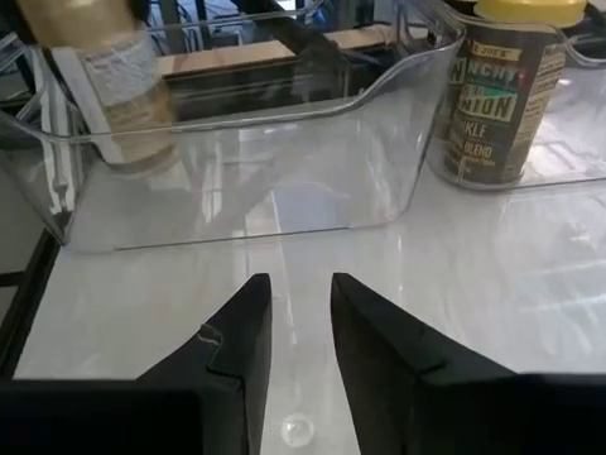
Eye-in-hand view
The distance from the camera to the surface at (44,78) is 22.4 cm.
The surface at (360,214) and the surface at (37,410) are 23.0 cm apart.
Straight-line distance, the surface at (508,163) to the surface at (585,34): 24.0 cm.
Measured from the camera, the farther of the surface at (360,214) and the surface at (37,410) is the surface at (360,214).
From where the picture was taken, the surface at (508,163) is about 26.6 cm away.
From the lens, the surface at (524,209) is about 26.5 cm away.
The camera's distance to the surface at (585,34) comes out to 40.3 cm.
